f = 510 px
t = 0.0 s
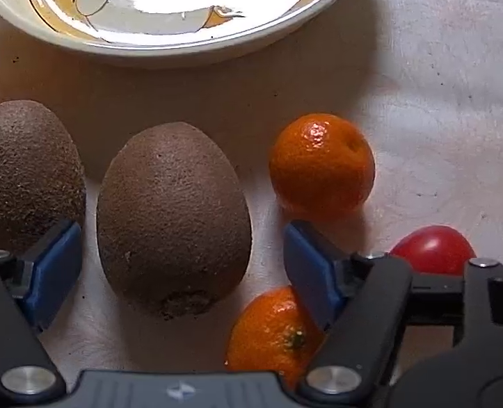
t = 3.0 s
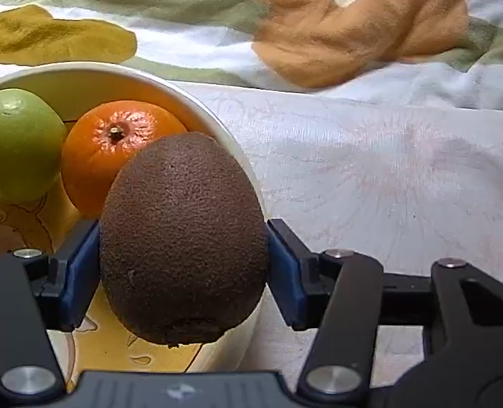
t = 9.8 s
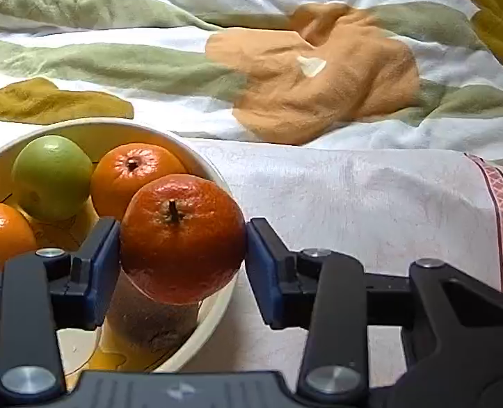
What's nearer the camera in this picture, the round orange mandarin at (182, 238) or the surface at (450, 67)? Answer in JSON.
{"estimate": "round orange mandarin at (182, 238)"}
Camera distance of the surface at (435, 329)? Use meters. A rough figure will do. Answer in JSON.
{"estimate_m": 0.08}
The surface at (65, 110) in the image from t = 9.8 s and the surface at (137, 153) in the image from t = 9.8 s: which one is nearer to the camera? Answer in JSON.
{"estimate": "surface at (137, 153) in the image from t = 9.8 s"}
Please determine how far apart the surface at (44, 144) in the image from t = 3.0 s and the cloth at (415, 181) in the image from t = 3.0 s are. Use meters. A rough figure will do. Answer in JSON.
{"estimate_m": 0.17}
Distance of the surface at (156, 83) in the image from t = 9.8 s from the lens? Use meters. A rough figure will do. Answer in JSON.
{"estimate_m": 0.65}
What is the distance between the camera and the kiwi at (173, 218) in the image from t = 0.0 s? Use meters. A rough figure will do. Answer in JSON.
{"estimate_m": 0.13}
